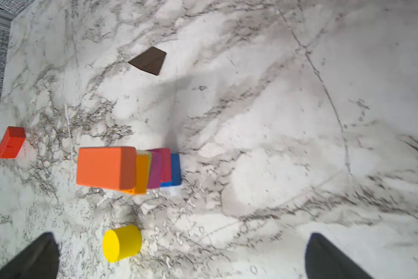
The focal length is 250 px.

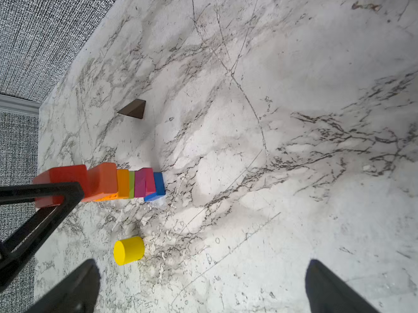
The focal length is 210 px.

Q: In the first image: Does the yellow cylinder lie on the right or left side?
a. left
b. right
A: a.
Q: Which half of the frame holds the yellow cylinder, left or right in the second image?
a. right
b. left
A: b.
